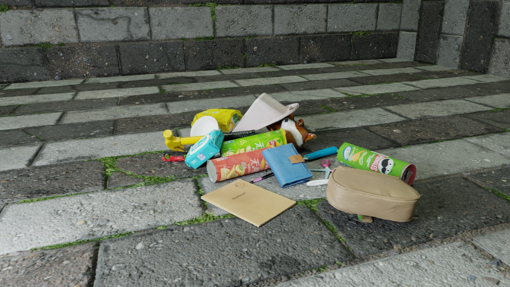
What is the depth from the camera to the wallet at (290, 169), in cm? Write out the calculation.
Edge pixels: (277, 146), (299, 183)
Real size across the line of sight ≈ 12.6 cm
Size in the image = √((299 - 277)² + (183 - 146)²) = 43 px
Focal length ≈ 370 px
Depth = focal length × real size / size in the image = 370 × 12.6 / 43 = 108.4 cm
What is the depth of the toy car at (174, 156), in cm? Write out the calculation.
Edge pixels: (162, 154), (186, 155)
Real size across the line of sight ≈ 7.9 cm
Size in the image = √((186 - 162)² + (155 - 154)²) = 24 px
Depth = focal length × real size / size in the image = 370 × 7.9 / 24 = 121.8 cm
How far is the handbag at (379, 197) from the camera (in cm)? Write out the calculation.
Edge pixels: (327, 184), (416, 204)
Real size across the line of sight ≈ 21.6 cm
Size in the image = √((416 - 327)² + (204 - 184)²) = 91 px
Depth = focal length × real size / size in the image = 370 × 21.6 / 91 = 87.8 cm
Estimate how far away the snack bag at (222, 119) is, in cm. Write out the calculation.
Edge pixels: (195, 114), (237, 122)
Real size across the line of sight ≈ 17.5 cm
Size in the image = √((237 - 195)² + (122 - 114)²) = 43 px
Depth = focal length × real size / size in the image = 370 × 17.5 / 43 = 150.6 cm
